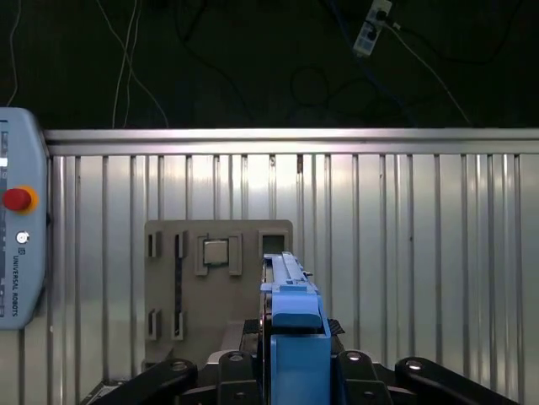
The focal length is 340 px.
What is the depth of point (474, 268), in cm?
48.3
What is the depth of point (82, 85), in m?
1.32
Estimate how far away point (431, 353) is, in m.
0.48
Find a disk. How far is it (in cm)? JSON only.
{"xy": [292, 312], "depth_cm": 12.2}
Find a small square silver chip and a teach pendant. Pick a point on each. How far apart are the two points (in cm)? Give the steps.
Small square silver chip: at (217, 251), depth ~ 46.0 cm
Teach pendant: at (17, 245), depth ~ 43.9 cm
Difference across the image ~ 26.4 cm
Depth difference = 46.0 - 43.9 = 2.1 cm
Distance = sqrt(difference across the image**2 + depth difference**2) = sqrt(26.4**2 + 2.1**2) = 26.5 cm
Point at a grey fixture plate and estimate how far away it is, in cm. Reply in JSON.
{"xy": [168, 286], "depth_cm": 46.6}
